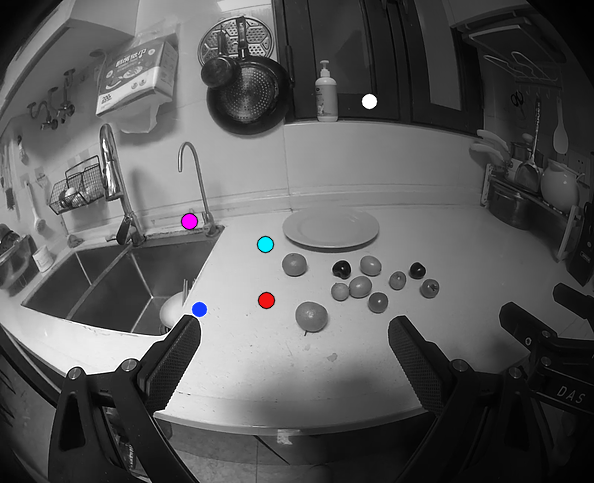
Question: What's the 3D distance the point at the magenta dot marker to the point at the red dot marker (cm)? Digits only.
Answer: 46.0

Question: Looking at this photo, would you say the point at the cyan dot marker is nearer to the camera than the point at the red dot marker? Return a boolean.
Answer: false

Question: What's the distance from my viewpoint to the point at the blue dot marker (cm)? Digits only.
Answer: 32.5

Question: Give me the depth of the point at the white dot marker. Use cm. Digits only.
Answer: 55.4

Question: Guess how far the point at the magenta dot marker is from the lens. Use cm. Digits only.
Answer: 65.4

